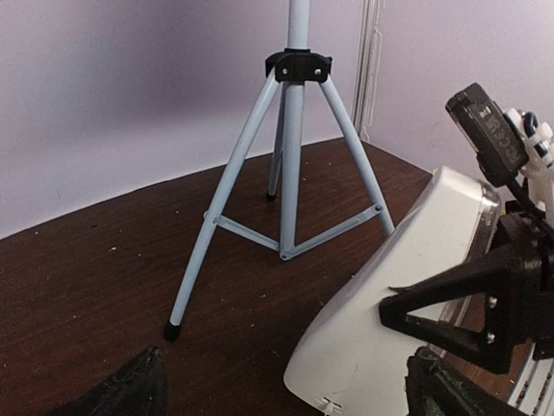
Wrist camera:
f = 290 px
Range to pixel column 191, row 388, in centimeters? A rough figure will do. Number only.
26
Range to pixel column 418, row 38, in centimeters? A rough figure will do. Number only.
66
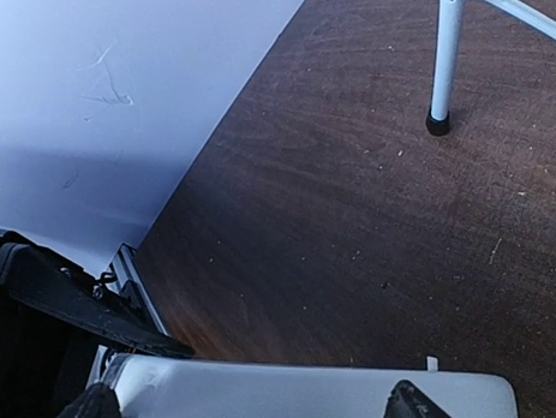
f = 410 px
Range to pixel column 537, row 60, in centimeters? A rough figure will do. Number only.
27
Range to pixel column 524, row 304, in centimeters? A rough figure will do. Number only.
21
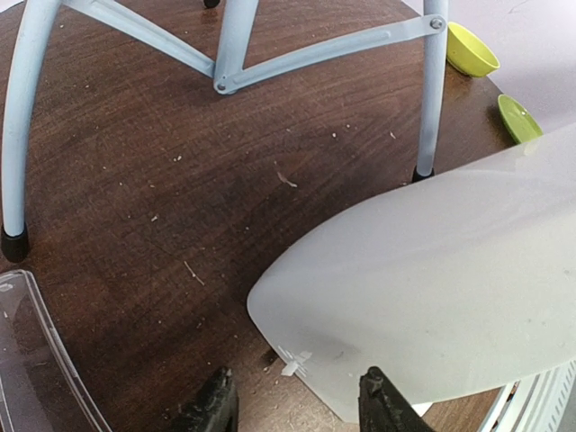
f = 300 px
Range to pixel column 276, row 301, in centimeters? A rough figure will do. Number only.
13
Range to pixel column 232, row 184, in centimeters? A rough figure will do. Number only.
21
